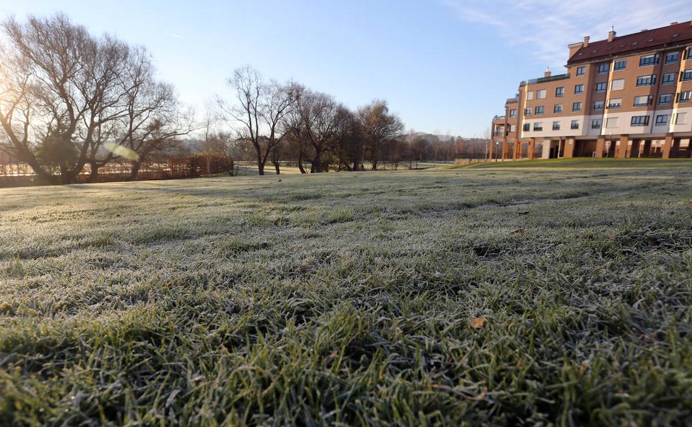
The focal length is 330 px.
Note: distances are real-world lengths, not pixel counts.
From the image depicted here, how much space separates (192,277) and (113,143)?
27372mm

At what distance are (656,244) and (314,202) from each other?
3902mm

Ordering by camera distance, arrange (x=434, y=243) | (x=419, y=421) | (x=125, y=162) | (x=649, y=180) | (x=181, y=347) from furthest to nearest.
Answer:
(x=125, y=162) > (x=649, y=180) > (x=434, y=243) > (x=181, y=347) > (x=419, y=421)

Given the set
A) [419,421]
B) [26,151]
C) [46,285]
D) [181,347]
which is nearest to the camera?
[419,421]

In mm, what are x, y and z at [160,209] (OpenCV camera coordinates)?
(-2755, -63, 4711)

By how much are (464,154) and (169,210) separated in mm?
75968

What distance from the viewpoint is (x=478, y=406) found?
925mm

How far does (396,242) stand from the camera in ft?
8.23

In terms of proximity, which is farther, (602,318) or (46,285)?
(46,285)

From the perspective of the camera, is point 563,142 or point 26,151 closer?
point 26,151

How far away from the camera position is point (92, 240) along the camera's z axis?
8.62 feet

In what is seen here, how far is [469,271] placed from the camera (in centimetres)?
187

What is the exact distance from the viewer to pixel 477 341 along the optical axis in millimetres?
1215

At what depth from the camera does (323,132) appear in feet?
116

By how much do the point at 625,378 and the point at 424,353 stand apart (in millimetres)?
544

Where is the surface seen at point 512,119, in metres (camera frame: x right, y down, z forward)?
(22.35, -12.74, 45.83)

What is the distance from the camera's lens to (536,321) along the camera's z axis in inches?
50.9

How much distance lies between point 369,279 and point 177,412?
3.49 ft

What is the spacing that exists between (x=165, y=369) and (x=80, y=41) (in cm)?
2589

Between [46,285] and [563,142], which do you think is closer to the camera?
[46,285]

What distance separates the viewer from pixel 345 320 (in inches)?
51.3

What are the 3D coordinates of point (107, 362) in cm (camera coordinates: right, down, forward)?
(-81, 50, 105)

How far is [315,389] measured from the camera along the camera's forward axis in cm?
97
